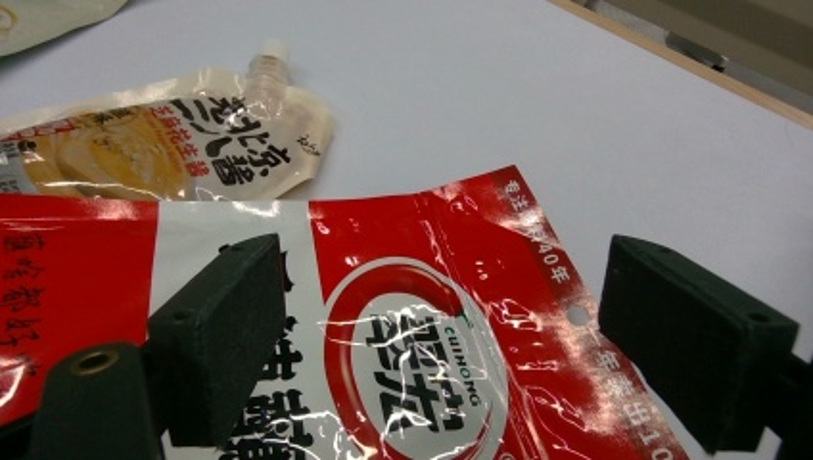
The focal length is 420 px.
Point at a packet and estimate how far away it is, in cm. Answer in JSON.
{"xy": [232, 146], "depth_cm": 18.8}
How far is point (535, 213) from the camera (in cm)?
18.6
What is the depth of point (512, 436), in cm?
13.5
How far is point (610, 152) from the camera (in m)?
0.254
